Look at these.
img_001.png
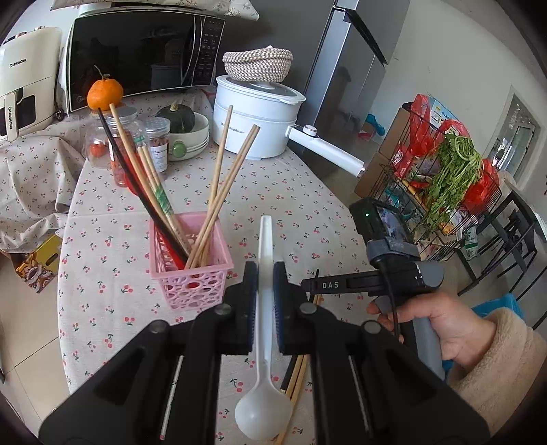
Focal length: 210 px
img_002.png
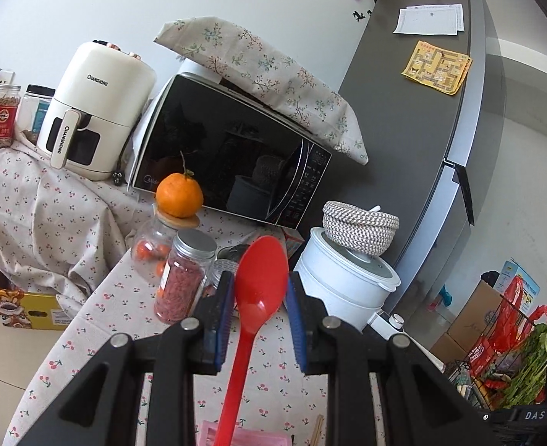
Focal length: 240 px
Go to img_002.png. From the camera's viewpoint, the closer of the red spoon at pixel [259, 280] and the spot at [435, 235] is the red spoon at pixel [259, 280].
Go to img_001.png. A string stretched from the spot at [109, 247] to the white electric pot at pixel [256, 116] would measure 15.3 inches.
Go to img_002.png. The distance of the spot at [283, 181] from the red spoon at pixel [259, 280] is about 18.7 inches.
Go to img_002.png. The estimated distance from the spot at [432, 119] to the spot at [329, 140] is 14.2 inches.
